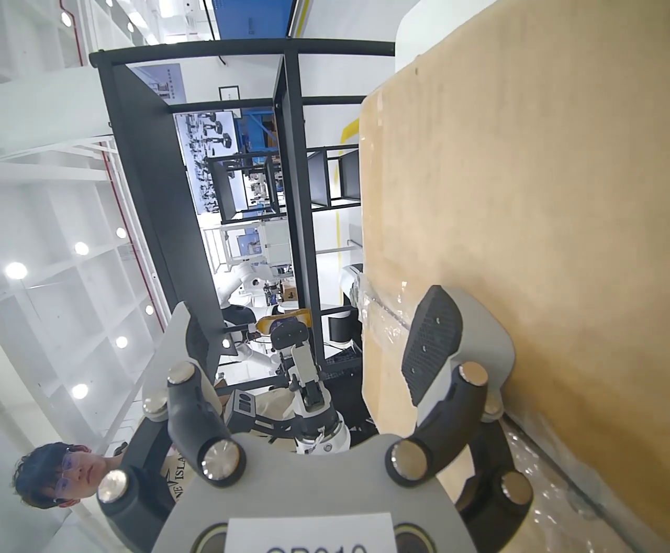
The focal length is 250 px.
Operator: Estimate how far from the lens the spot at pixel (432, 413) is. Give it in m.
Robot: Approx. 0.07 metres.
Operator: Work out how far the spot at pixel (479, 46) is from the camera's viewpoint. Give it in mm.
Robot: Approx. 70 millimetres.
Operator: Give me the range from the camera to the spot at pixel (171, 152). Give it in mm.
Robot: Approx. 673 millimetres.
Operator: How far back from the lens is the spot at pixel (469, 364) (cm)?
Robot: Approx. 7 centimetres.
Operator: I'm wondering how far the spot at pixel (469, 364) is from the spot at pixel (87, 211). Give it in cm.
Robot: Approx. 534 centimetres.
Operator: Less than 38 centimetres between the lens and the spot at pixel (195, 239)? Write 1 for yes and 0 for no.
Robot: 0
